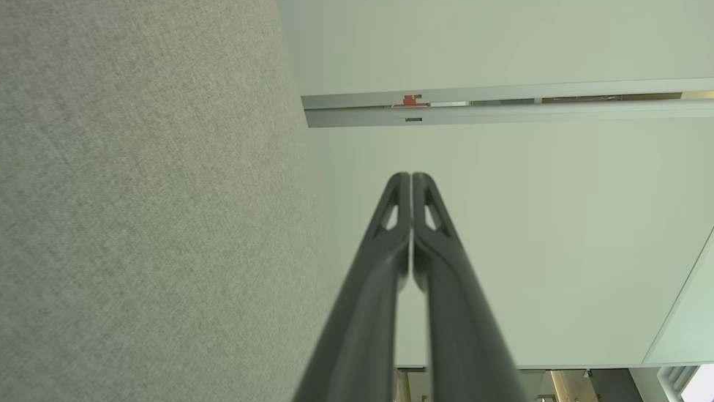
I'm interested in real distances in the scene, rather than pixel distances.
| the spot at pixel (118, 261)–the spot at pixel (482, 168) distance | 688 mm |
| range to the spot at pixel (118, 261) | 182 mm |
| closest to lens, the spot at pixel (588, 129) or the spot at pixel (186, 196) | the spot at pixel (186, 196) |
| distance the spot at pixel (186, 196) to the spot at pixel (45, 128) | 84 mm |
